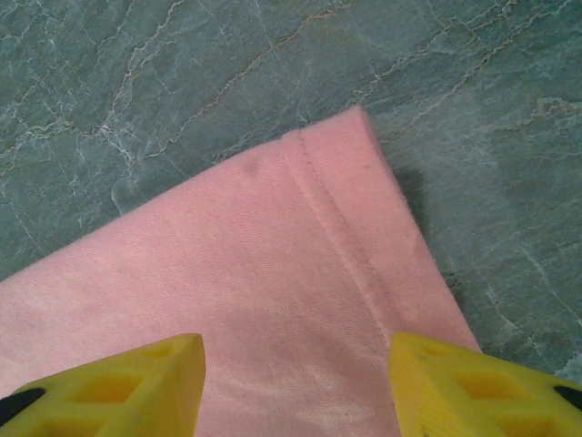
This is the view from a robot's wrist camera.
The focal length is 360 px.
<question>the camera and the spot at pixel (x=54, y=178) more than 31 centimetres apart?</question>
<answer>No</answer>
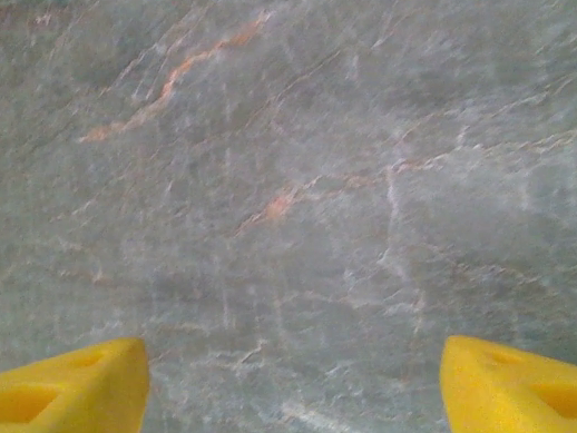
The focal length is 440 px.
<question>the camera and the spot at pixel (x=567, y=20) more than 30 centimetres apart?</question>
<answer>No</answer>
